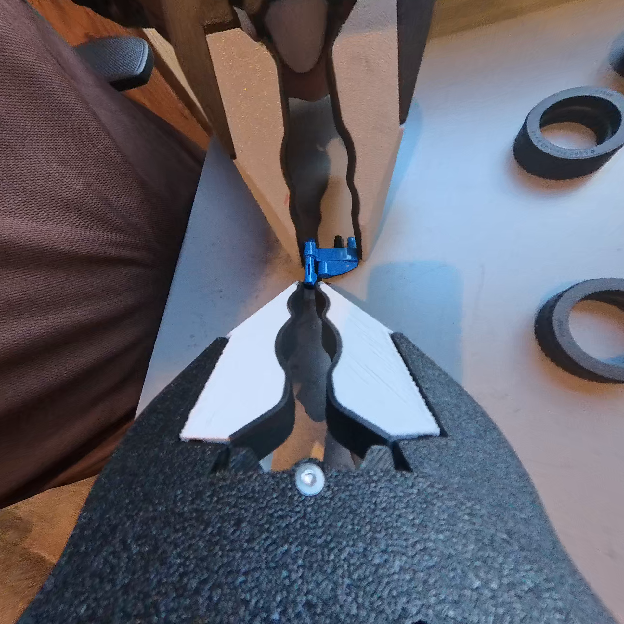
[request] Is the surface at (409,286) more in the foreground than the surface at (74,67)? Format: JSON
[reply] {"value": true}
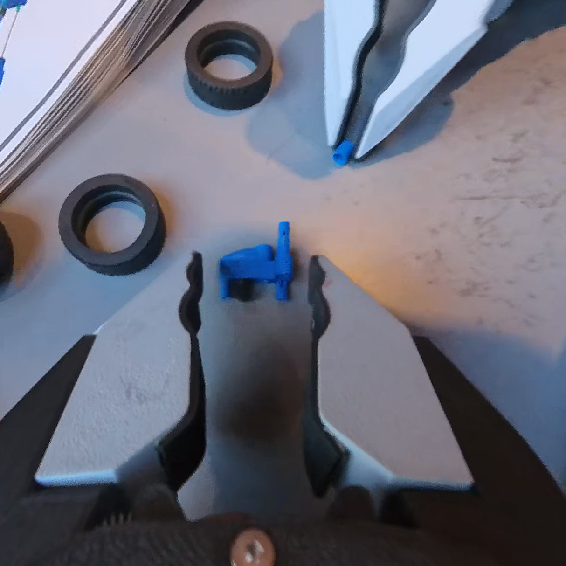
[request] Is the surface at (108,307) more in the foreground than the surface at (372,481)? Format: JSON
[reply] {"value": false}
